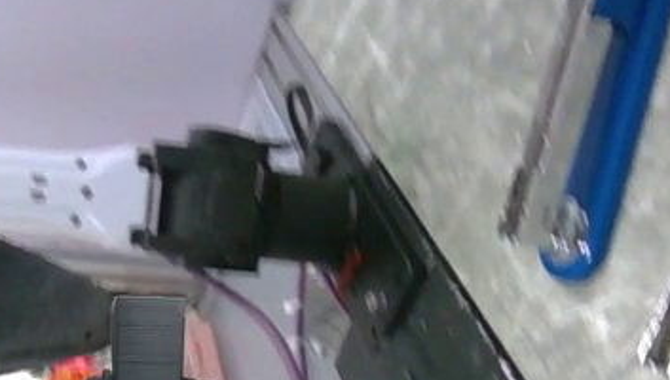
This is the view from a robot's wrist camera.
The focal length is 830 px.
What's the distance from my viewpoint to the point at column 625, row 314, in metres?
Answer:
Roughly 0.352 metres.
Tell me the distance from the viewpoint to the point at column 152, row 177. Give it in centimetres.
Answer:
Roughly 49.6 centimetres.
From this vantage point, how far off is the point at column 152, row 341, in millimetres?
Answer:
Roughly 137 millimetres.
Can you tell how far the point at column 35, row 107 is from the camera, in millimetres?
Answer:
Roughly 787 millimetres.
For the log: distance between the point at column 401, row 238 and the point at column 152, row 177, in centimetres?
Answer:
Roughly 15.5 centimetres.
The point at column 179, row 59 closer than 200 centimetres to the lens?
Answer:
Yes.
